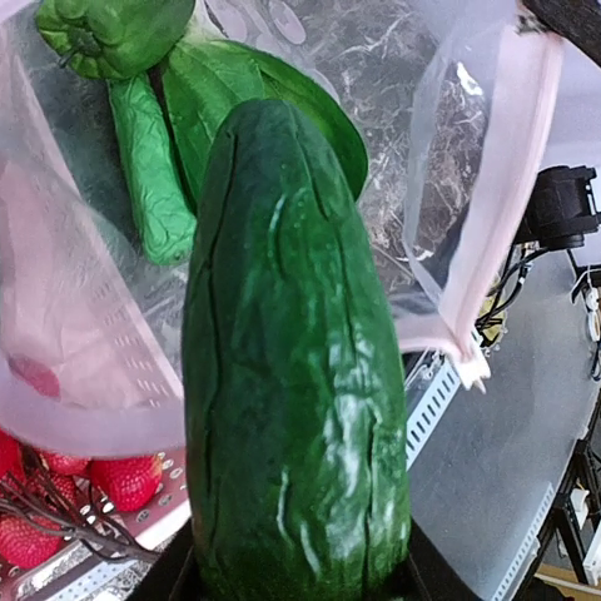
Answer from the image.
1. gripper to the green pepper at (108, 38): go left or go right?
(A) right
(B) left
(B) left
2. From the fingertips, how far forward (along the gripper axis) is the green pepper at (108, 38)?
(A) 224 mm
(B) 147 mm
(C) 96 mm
(B) 147 mm
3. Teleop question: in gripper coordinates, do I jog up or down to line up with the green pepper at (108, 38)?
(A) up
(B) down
(A) up
